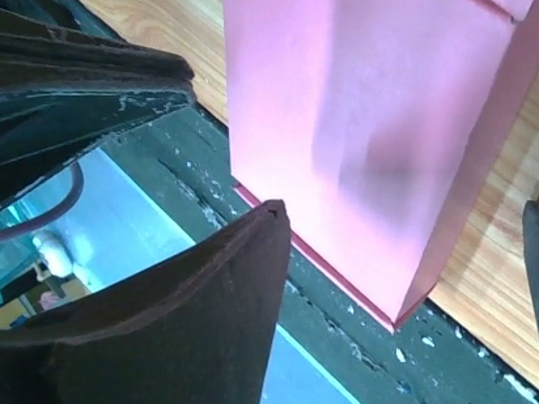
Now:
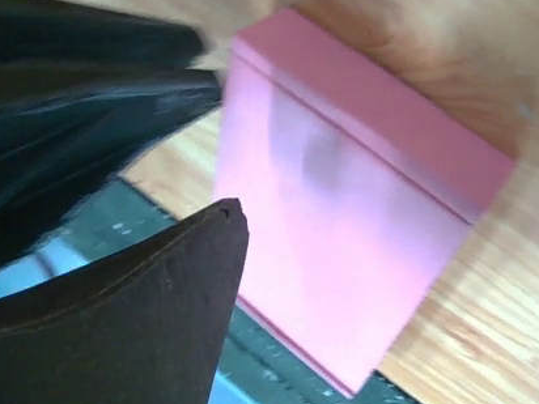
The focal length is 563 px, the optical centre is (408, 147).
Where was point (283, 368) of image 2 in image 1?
[303, 278]
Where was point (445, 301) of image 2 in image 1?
[489, 175]
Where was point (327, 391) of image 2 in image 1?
[352, 308]
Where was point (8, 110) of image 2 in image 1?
moved
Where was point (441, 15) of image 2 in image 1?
out of view
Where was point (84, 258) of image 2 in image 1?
[114, 161]
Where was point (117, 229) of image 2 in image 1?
hidden
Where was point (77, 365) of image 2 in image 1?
on the gripper
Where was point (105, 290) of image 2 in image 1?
on the gripper
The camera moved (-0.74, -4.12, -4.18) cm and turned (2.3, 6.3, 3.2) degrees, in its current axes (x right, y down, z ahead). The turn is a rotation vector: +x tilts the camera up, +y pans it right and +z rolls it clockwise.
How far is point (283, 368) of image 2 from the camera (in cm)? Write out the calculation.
In image 1: (303, 278)
Lens distortion: small
With the camera's turn undone = (303, 278) rotated by (-2.3, -6.3, -3.2) degrees = (244, 314)
Shift in y = 314 - 368 = -54 px
Pixels from centre = 314 - 147 = 167 px
Depth = (focal length * move down - pixels from centre * move ahead) / shift = (563 * (-4.12) - 167 * (-4.18)) / (-54) = (-2319.56 - (-698.06)) / (-54) = -1621.5 / (-54) = 30.0 cm
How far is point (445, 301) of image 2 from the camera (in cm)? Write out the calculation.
In image 1: (489, 175)
Lens distortion: small
With the camera's turn undone = (489, 175) rotated by (-2.3, -6.3, -3.2) degrees = (429, 195)
Shift in y = 195 - 301 = -106 px
Pixels from centre = 195 - 147 = 48 px
Depth = (focal length * move down - pixels from centre * move ahead) / shift = (563 * (-4.12) - 48 * (-4.18)) / (-106) = (-2319.56 - (-200.64)) / (-106) = -2118.92 / (-106) = 20.0 cm
